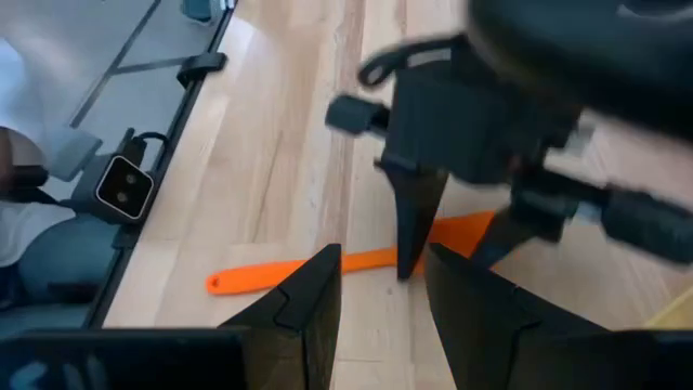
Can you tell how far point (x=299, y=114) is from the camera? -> I'd say 0.334 m.
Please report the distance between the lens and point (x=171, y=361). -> The camera is 0.035 m from point (x=171, y=361).
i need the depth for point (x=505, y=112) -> It's roughly 0.119 m from the lens.
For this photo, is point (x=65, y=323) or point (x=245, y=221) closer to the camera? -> Looks like point (x=245, y=221).
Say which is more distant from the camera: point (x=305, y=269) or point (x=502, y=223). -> The farther one is point (x=502, y=223).
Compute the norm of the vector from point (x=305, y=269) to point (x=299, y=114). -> ~0.270 m
